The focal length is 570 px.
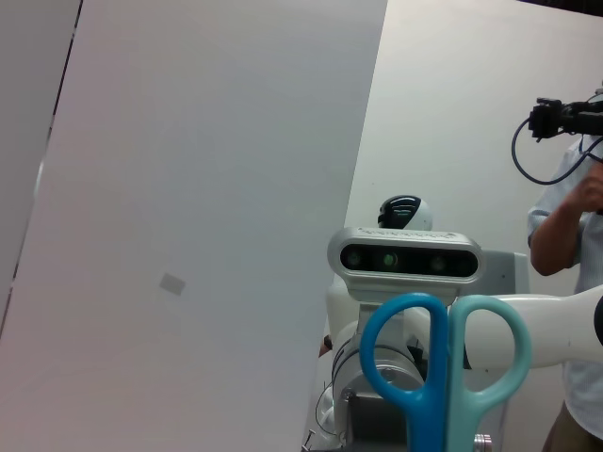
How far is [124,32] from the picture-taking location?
2.467ft

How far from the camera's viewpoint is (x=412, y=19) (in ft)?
8.49

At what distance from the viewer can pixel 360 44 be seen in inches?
30.07

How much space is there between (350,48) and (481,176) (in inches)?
75.08

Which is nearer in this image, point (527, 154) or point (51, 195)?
point (51, 195)

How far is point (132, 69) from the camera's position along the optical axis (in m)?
0.75

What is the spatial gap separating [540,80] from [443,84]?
423 millimetres

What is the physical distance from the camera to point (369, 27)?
2.515 feet

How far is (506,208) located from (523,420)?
0.88 metres

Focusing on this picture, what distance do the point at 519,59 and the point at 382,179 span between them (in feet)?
2.61

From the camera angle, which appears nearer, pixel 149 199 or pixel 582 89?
pixel 149 199

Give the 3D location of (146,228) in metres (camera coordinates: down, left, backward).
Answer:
(0.000, 0.190, -0.737)

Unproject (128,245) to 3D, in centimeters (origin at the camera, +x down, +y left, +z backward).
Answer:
(2.1, 21.3, -73.5)

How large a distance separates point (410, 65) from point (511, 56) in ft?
1.45

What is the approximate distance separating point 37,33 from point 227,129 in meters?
0.24

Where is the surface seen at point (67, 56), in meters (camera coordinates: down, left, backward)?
(-0.223, 0.293, -0.747)

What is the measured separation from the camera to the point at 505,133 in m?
2.52

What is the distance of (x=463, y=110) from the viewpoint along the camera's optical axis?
2.53 meters

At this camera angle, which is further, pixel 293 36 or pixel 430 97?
pixel 430 97

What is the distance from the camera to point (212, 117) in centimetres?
74.9

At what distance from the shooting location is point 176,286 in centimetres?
73.3
